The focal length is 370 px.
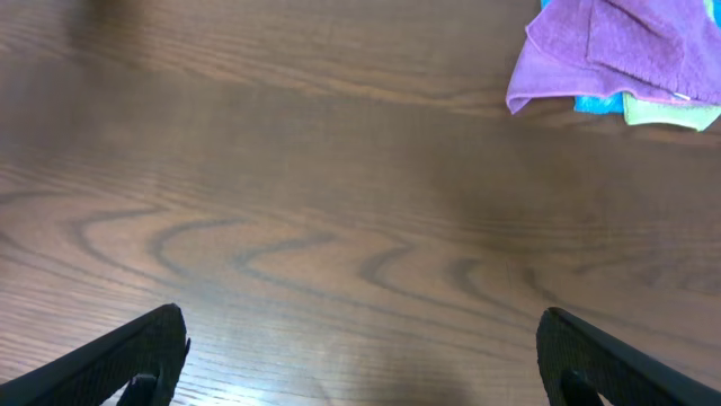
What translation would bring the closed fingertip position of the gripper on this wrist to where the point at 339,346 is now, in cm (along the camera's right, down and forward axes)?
(-1.7, 11.1, 27.1)

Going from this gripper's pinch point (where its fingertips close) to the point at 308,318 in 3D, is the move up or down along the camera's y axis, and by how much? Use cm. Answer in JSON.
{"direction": "down", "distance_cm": 8.5}

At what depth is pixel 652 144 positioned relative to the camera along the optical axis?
43.8cm

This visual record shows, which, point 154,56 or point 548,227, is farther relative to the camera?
point 154,56

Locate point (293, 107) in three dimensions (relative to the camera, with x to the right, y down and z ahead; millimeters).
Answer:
(-80, -117, 456)

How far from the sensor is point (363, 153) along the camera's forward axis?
17.15 inches

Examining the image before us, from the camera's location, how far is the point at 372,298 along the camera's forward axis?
1.251 feet

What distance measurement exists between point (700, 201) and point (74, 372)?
1.854 feet

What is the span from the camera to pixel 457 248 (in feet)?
1.305

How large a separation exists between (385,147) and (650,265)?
12.46 inches

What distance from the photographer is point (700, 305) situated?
0.377 metres

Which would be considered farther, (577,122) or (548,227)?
(577,122)

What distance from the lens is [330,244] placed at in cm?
40.0

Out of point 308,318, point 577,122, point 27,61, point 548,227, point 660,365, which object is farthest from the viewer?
point 27,61

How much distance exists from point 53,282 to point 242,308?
20.8cm

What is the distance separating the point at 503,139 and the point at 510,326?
0.215 metres

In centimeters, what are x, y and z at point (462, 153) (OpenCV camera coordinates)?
(12.5, -5.6, 43.5)

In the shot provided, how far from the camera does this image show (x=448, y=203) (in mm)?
415

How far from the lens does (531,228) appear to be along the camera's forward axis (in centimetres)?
40.5

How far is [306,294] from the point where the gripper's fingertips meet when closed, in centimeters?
29.9

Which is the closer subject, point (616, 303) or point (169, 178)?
point (616, 303)

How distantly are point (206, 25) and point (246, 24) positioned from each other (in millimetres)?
54

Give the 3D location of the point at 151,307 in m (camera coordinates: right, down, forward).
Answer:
(-0.215, 0.110, 0.379)

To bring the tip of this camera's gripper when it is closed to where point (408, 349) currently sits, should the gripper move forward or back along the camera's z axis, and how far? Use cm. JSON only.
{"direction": "forward", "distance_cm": 27.0}

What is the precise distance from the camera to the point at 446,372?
1.172 feet

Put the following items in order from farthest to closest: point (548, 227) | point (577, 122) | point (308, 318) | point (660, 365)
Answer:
1. point (577, 122)
2. point (548, 227)
3. point (308, 318)
4. point (660, 365)

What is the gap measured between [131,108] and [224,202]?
0.600 ft
